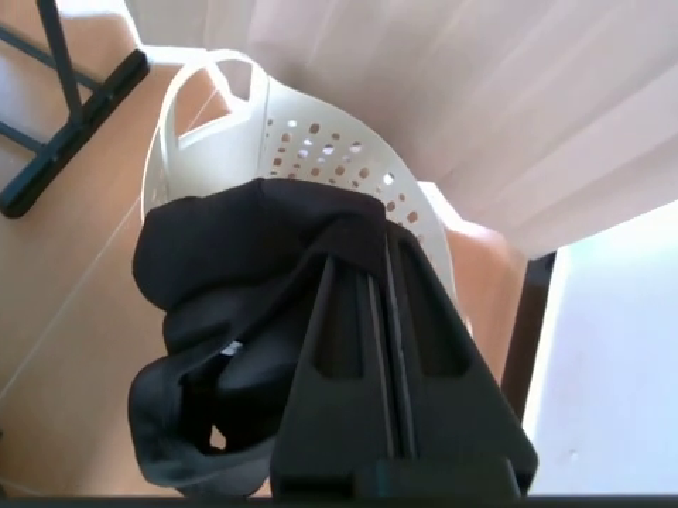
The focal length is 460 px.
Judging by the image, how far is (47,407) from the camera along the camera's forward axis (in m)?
0.697

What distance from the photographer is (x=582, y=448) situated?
718 mm

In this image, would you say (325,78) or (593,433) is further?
(325,78)

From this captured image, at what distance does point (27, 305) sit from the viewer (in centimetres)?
73.0

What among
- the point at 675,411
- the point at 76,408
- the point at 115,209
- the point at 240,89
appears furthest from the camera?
the point at 240,89

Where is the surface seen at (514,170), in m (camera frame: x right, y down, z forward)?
(0.336, -0.161, 0.876)

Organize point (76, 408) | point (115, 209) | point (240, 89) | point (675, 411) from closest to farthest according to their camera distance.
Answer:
point (675, 411) → point (76, 408) → point (115, 209) → point (240, 89)

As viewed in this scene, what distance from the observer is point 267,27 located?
789 mm

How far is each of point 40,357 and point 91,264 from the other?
0.545 feet

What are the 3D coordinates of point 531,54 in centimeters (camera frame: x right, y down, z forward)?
(28.0, -29.0, 66.2)

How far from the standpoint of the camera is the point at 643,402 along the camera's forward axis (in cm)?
66.4

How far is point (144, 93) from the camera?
91.3 centimetres

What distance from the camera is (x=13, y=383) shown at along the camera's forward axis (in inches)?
27.23

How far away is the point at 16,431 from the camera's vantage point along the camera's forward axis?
67.5 cm

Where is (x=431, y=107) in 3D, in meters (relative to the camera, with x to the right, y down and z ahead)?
(0.166, -0.261, 0.820)

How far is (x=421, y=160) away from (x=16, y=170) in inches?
29.43

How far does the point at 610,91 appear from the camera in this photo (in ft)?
2.190

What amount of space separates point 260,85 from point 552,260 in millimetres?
748

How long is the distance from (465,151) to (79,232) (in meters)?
0.718

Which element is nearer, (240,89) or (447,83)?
(447,83)

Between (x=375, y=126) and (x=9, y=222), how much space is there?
0.670m

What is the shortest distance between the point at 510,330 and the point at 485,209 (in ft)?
0.910
